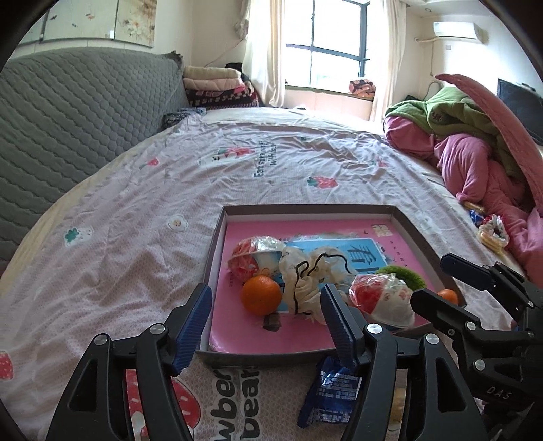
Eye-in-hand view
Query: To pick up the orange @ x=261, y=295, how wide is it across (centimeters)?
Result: It measures about 4 centimeters.
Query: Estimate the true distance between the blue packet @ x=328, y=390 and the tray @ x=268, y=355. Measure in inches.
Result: 2 inches
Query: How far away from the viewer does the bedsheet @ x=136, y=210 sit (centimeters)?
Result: Approximately 34 centimeters.
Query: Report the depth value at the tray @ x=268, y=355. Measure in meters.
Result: 0.14 meters from the camera.
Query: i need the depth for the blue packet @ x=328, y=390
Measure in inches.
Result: Approximately 5 inches.
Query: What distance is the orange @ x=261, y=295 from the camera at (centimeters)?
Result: Around 19 centimeters.
